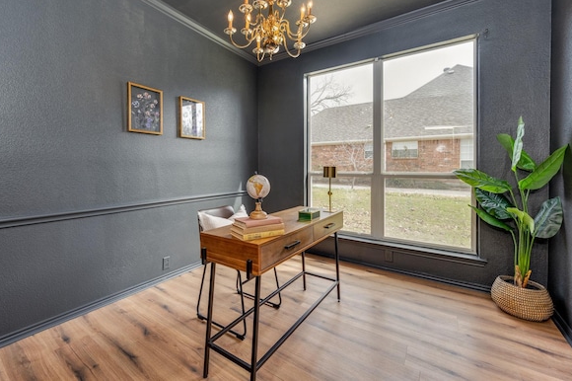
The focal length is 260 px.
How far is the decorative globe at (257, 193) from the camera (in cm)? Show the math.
Opposite edges: (257, 173), (257, 219)
True size ≈ 29.5 cm
Size in pixels = 219 − 173 = 46 px
Depth = focal length × true size ÷ size in pixels = 260 × 29.5 ÷ 46 = 166.7 cm
